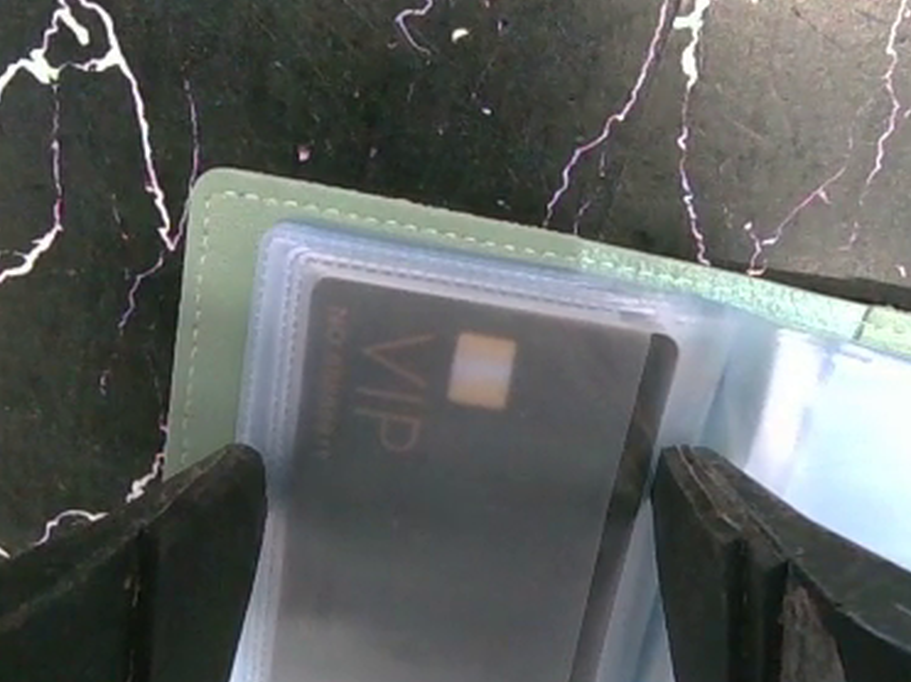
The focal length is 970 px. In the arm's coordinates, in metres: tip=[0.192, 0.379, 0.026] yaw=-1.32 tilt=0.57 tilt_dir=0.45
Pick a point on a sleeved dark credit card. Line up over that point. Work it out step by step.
Sleeved dark credit card: pixel (472, 450)
Going straight down, the gripper lands at: (462, 451)
Offset right in the picture ~ 0.001 m
Offset up in the picture ~ 0.001 m
Picture right, in the arm's axes = (cos(yaw), sin(yaw)) = (cos(-1.32), sin(-1.32)) = (0.248, -0.969)
Picture up, in the arm's axes = (-sin(yaw), cos(yaw)) = (0.969, 0.248)
Move = offset right * picture right + offset up * picture up = 0.001 * (0.248, -0.969) + 0.001 * (0.969, 0.248) = (0.001, -0.001) m
Target = tip + move = (0.192, 0.379) + (0.001, -0.001) = (0.193, 0.378) m
Distance to move = sqrt(0.001**2 + (-0.001)**2) = 0.001 m
Already lined up (within 0.02 m)? 0.001 < 0.02, so yes
